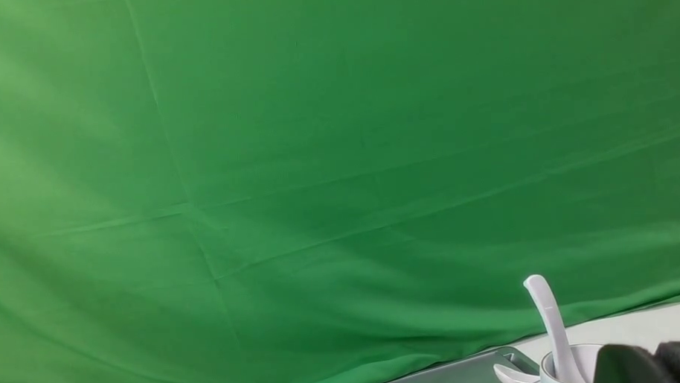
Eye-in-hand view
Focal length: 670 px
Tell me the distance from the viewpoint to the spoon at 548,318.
I'd say 19.6in.
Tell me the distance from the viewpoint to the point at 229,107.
I'd say 24.3in.
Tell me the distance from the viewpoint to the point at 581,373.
I'd say 19.5in.
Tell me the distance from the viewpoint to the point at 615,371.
I'd say 4.0in.
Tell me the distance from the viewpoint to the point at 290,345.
I'd say 25.7in.
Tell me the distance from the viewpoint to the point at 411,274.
I'd say 27.0in.
